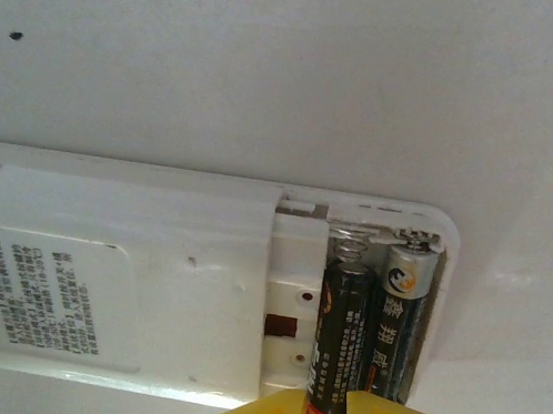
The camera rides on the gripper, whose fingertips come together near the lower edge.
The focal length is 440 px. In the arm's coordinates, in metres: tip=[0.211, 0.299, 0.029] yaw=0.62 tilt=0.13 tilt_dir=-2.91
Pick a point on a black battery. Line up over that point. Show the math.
Black battery: at (338, 333)
Spot straight below the gripper: (328, 411)
Error right in the picture ~ 0.002 m
Error up in the picture ~ 0.020 m
Picture right, in the arm's axes = (cos(yaw), sin(yaw)) = (cos(0.62), sin(0.62)) = (0.814, 0.581)
Picture up, in the arm's axes = (-sin(yaw), cos(yaw)) = (-0.581, 0.814)
Move = error right * picture right + error up * picture up = 0.002 * (0.814, 0.581) + 0.020 * (-0.581, 0.814) = (-0.010, 0.017) m
Target = tip + move = (0.211, 0.299) + (-0.010, 0.017) = (0.201, 0.316) m
Distance to move = sqrt((-0.010)**2 + 0.017**2) = 0.01972 m
Lined up already (within 0.02 m)? 0.01972 < 0.02, so yes
